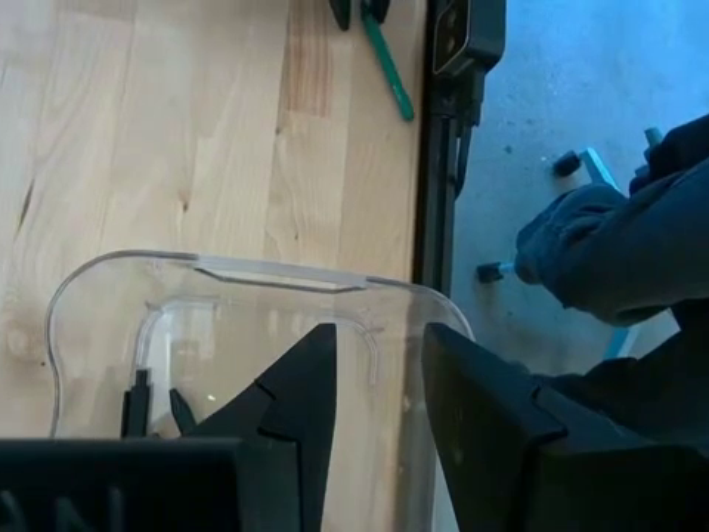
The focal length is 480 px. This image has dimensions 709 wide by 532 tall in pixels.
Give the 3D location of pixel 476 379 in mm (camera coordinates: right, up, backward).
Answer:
(19, -18, -77)

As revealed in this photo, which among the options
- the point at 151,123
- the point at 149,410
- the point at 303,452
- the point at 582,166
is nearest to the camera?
the point at 303,452

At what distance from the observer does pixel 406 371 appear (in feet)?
1.03

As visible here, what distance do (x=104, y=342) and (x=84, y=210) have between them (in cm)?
7.8

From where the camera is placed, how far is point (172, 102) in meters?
0.29

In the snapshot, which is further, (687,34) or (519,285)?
(687,34)

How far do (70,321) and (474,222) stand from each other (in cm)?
105.6

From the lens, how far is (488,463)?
0.07 meters

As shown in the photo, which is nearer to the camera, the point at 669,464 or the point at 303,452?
the point at 669,464

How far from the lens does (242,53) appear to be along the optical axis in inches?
12.17

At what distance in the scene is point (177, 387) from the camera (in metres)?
0.27

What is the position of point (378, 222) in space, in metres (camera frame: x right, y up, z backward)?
(0.016, 0.029, -0.319)

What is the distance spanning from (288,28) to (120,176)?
0.484 ft

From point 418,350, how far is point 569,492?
0.27 meters

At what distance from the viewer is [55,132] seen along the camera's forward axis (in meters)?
0.28

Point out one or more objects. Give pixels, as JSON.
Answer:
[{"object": "clear bin", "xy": [228, 288]}]

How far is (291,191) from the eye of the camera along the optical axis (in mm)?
306

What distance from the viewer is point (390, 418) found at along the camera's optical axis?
1.004 feet
